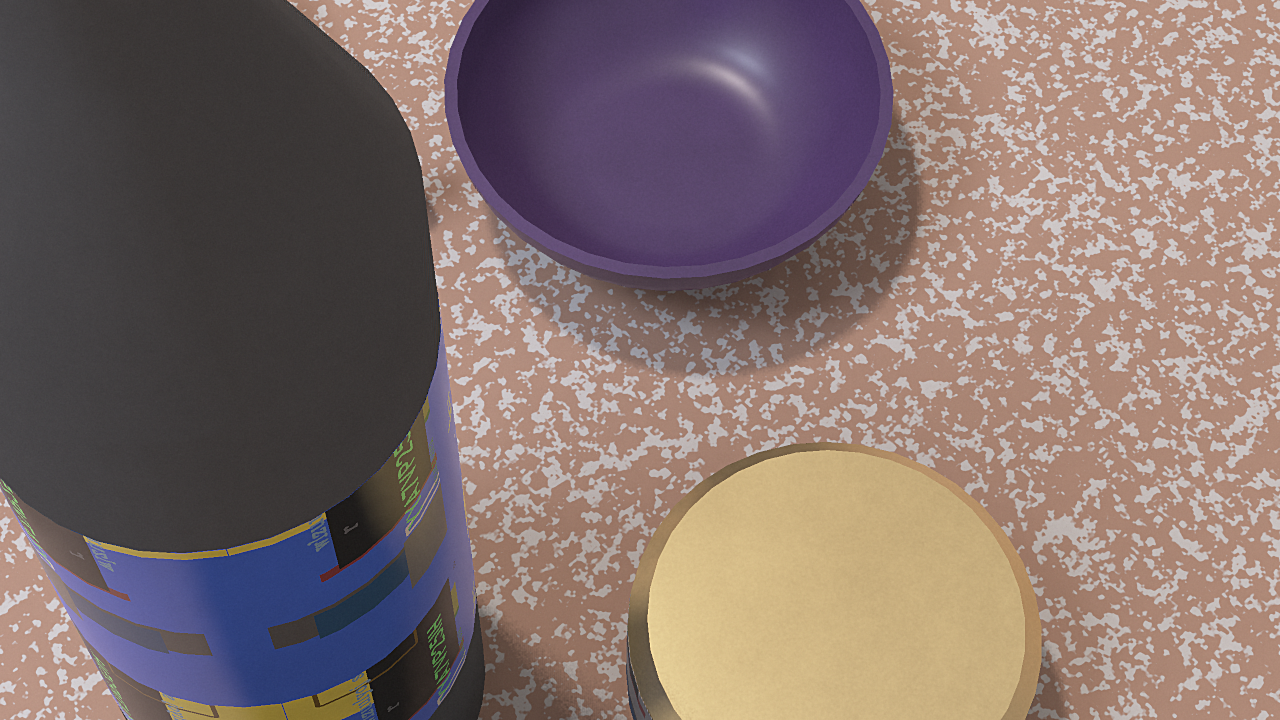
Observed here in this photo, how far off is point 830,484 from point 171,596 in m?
0.165

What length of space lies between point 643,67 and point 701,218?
0.154ft

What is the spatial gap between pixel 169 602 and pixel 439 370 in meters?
0.056

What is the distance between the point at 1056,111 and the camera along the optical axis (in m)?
0.563

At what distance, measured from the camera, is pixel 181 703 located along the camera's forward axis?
39.8 cm

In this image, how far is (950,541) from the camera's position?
466 mm

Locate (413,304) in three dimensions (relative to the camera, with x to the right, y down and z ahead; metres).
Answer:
(-0.033, -0.008, 0.327)

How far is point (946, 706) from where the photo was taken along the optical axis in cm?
44.9

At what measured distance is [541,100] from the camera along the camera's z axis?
1.814ft

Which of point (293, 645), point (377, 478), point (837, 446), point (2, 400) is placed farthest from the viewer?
point (837, 446)

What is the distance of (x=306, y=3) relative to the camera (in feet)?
1.890

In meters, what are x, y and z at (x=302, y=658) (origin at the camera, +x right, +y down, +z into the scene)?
(-0.057, 0.051, 0.381)

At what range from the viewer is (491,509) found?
507 millimetres

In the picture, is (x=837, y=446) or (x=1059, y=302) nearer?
(x=837, y=446)

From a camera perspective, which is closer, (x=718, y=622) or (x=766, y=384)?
(x=718, y=622)

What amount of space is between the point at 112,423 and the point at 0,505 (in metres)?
0.216

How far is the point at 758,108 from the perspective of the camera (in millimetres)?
557
